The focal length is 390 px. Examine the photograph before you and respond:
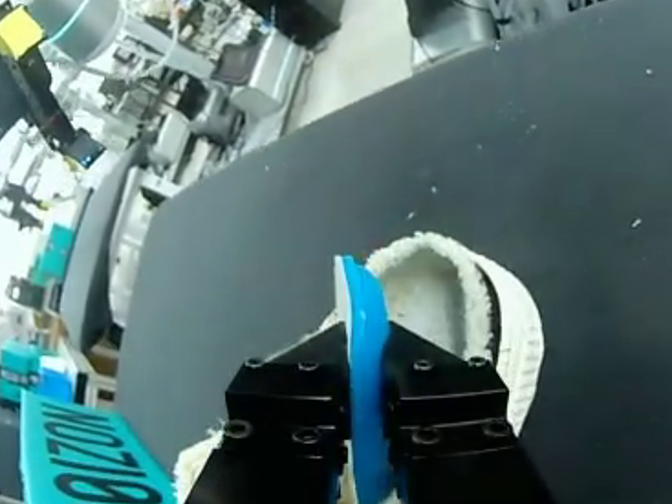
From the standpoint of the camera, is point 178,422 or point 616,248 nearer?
point 616,248

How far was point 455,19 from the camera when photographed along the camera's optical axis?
82.6cm

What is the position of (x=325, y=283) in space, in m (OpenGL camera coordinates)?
(-0.007, -0.020, -0.250)

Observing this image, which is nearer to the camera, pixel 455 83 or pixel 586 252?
pixel 586 252

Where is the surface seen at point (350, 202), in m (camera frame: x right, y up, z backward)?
(0.010, 0.033, -0.256)

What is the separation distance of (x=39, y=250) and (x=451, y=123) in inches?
129.35

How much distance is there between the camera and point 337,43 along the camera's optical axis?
1.869 m

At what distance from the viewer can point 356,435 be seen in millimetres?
92

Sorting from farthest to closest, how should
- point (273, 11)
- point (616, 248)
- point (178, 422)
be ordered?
point (273, 11) > point (178, 422) > point (616, 248)

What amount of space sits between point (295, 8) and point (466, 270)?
212.5 cm

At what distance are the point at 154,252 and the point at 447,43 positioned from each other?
808mm

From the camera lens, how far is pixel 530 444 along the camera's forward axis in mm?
133

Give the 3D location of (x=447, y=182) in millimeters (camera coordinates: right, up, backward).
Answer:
(61, 37, -204)

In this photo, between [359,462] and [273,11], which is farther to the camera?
[273,11]

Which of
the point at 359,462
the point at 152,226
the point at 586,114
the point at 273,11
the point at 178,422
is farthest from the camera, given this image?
the point at 273,11

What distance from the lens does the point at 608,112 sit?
0.465 feet

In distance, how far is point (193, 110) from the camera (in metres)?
2.192

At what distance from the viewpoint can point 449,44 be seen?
2.704ft

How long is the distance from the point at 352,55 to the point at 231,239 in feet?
5.430

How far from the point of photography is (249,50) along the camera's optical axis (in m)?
1.780

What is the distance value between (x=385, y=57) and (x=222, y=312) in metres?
1.524

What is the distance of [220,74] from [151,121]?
2129mm

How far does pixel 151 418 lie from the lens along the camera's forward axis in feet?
1.293
